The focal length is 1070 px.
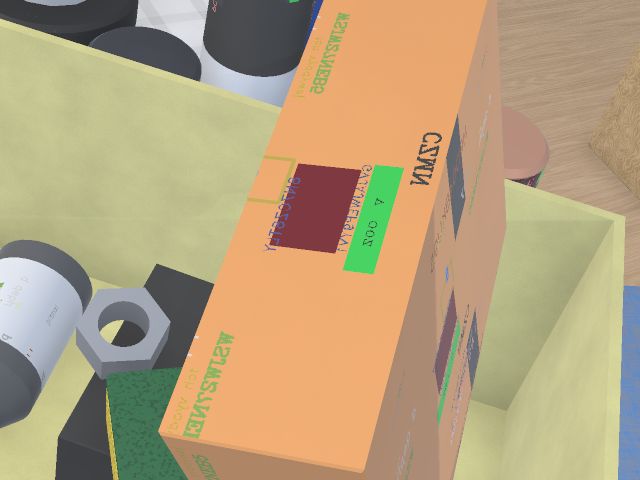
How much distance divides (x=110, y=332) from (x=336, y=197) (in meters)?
0.33

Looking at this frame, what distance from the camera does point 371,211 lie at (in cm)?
34.0

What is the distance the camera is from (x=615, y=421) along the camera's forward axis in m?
0.45

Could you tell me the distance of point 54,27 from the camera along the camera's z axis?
787 millimetres

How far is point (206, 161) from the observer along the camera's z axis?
58.2 centimetres

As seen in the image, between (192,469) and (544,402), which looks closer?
(192,469)

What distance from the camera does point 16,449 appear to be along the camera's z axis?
57.3 centimetres

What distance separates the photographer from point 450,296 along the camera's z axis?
38.9 cm

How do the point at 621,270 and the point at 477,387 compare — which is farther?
the point at 477,387

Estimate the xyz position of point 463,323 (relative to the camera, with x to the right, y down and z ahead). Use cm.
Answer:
(5.7, 3.3, 42.7)

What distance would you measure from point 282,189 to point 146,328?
0.650ft

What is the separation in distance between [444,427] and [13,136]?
0.32 meters

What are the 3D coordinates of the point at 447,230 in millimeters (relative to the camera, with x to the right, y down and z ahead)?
(44, -3, 367)

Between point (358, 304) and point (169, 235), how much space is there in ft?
1.06

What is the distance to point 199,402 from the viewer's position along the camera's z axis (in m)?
0.31

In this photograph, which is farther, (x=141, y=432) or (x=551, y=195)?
(x=551, y=195)

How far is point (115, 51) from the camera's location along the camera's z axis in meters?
0.78

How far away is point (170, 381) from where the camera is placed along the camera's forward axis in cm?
48.3

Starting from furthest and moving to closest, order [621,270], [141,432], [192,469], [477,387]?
[477,387]
[621,270]
[141,432]
[192,469]

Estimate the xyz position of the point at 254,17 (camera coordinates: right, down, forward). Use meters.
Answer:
(-0.046, -0.156, 0.750)

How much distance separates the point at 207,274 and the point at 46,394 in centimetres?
11.6

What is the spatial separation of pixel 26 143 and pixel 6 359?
0.424 ft

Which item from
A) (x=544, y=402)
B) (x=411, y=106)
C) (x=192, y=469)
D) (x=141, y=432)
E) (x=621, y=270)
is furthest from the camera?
(x=544, y=402)
